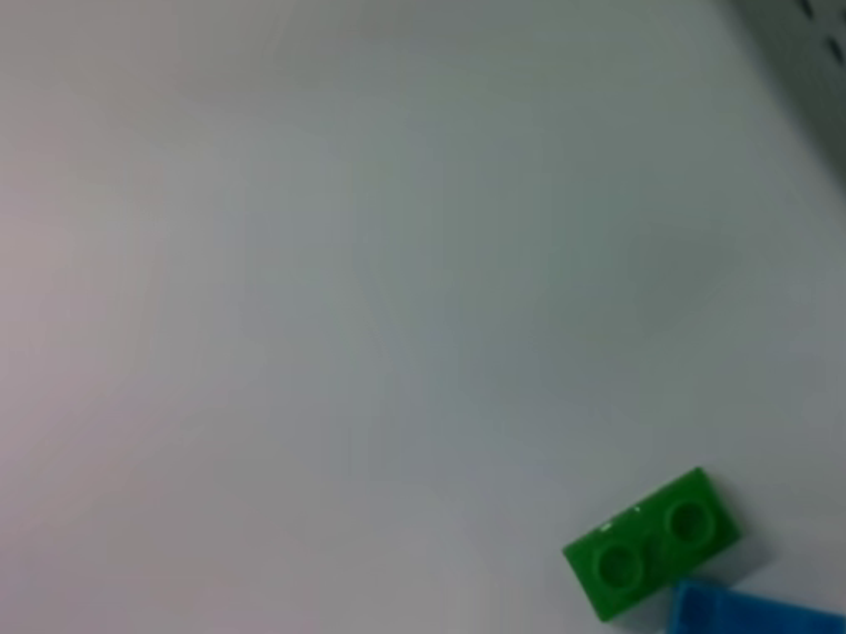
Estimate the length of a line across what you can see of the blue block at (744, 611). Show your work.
Real size ≈ 2.9 cm
Edge pixels: (673, 611), (823, 611)
Size in pixels = 823 − 673 = 150 px
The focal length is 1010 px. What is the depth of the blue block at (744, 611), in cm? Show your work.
Distance from the camera = focal length × real size / size in pixels = 1010 × 2.9 / 150 = 19.5 cm
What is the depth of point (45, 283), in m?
0.214
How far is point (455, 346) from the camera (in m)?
0.212
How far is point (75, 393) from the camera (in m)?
0.208
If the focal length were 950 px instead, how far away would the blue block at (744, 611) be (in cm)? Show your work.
Distance from the camera = focal length × real size / size in pixels = 950 × 2.9 / 150 = 18.4 cm
